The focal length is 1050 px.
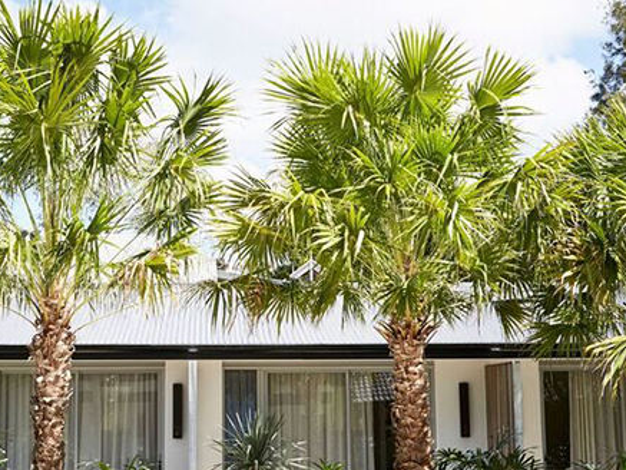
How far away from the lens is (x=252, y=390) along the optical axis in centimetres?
1410

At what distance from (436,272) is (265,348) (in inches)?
143

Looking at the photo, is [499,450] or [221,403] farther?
[221,403]

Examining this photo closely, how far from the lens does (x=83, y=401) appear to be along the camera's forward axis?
13975mm

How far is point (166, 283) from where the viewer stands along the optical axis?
936cm

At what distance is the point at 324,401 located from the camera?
14271 millimetres

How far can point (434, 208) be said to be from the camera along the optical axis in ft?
29.2

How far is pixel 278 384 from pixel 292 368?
0.29 meters

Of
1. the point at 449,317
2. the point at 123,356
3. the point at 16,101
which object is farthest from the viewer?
the point at 123,356

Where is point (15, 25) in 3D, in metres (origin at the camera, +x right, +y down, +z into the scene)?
(-2.67, -1.88, 9.31)

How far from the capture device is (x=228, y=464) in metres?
13.4

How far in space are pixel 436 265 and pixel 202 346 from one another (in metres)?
3.94

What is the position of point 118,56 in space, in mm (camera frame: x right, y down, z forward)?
(-1790, -1637, 9597)

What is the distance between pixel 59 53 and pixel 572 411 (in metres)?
8.67

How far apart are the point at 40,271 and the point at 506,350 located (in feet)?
19.4

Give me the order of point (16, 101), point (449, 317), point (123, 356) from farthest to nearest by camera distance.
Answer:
point (123, 356) → point (449, 317) → point (16, 101)

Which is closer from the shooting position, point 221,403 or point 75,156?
point 75,156

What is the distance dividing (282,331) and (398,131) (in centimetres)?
441

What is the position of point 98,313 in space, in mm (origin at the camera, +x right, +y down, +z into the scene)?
(-2893, 1052, 14017)

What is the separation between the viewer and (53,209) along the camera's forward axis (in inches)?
373

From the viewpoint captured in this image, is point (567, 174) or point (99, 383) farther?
point (99, 383)

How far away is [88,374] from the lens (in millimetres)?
14007

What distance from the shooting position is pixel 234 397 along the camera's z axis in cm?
1399
